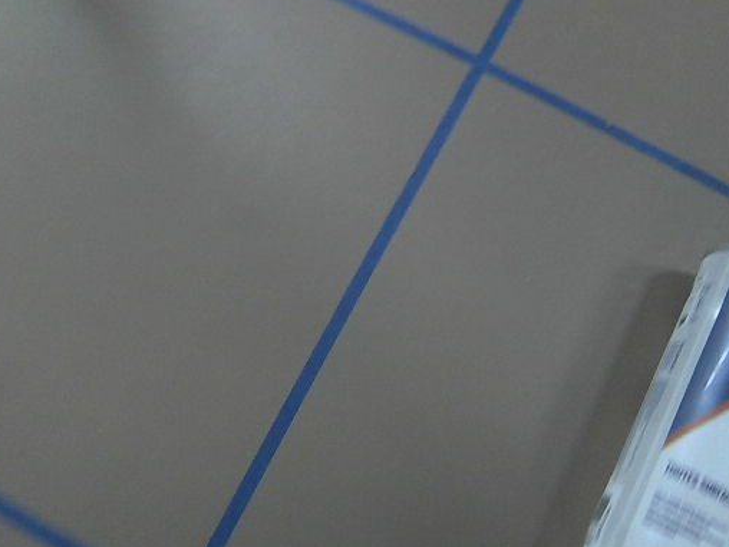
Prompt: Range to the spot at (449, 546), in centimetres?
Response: 40.3 cm.

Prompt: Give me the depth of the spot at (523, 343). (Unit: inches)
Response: 17.1 in.

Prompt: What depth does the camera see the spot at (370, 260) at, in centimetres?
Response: 44.3 cm.

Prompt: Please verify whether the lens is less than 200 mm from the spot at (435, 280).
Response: No.

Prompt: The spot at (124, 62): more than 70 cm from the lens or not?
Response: No.

